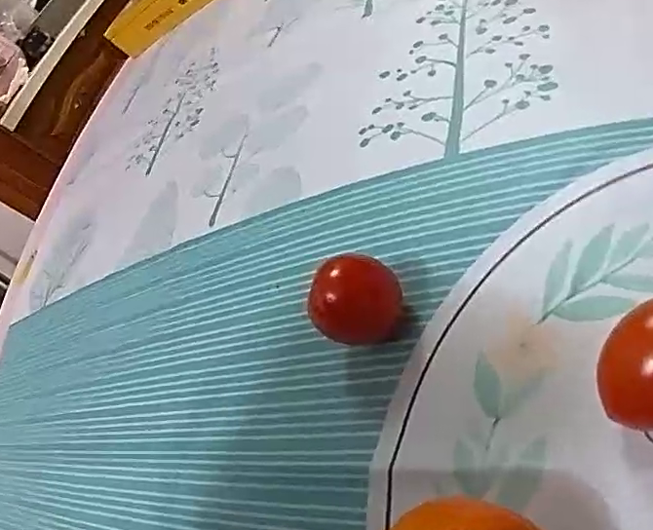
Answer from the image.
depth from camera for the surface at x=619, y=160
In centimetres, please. 16.0 cm, roughly.
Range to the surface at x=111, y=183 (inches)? I'd estimate 16.6 in.
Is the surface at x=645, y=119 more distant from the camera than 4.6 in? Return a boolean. True
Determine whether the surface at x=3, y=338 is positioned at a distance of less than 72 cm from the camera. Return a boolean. True
